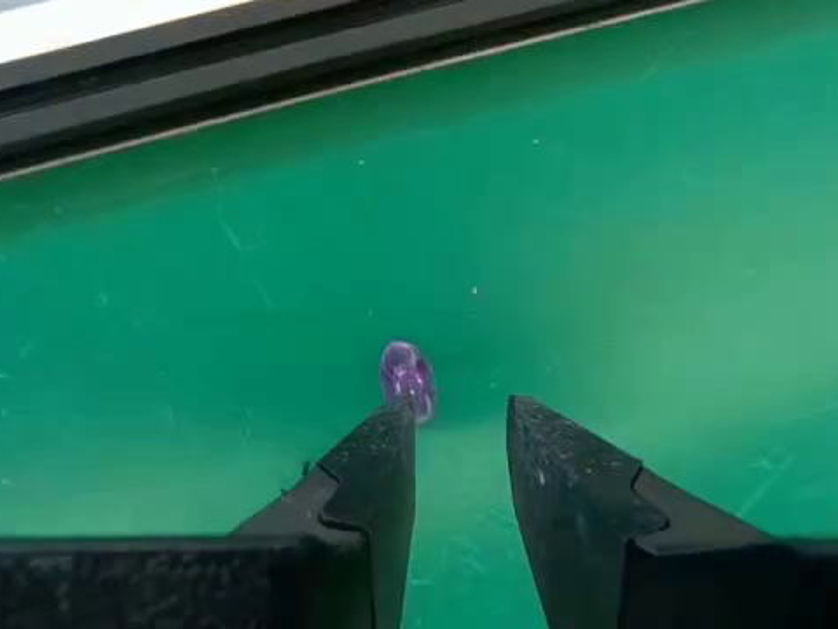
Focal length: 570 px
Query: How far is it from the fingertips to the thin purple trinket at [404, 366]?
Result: approx. 2.2 inches
